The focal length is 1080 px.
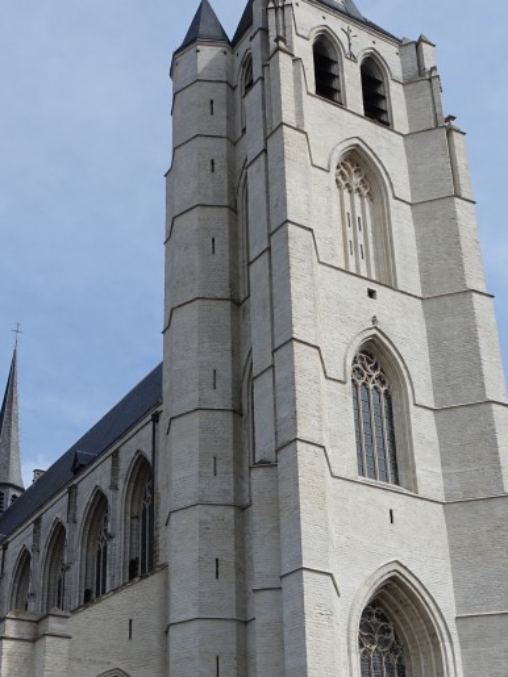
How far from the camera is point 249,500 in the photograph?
24828mm

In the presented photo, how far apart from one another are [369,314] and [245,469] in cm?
505

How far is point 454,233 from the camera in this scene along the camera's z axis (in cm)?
2928

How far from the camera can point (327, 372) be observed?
25167 mm

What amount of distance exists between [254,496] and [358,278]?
7023 millimetres

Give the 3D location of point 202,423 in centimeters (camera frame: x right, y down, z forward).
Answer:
(-126, 208, 2596)

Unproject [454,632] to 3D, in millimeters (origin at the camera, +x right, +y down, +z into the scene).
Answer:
(4496, 6599, 23848)

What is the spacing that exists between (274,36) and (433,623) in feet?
51.7

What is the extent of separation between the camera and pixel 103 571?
3192 centimetres

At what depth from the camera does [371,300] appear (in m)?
27.4

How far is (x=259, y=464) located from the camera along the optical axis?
2346cm

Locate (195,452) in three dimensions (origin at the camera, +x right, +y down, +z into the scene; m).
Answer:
(-1.40, 2.73, 25.45)

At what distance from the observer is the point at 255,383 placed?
25229 millimetres

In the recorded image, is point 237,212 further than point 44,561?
No

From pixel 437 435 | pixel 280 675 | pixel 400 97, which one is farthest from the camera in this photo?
pixel 400 97

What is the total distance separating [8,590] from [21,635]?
1496cm

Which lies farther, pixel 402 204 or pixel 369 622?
pixel 402 204

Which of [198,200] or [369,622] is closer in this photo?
[369,622]

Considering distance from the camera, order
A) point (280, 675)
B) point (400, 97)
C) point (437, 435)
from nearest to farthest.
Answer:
1. point (280, 675)
2. point (437, 435)
3. point (400, 97)

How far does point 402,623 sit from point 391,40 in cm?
1813

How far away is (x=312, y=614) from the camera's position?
68.1 ft

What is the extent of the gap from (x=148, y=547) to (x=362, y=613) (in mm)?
8202

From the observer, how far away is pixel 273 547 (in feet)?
73.9
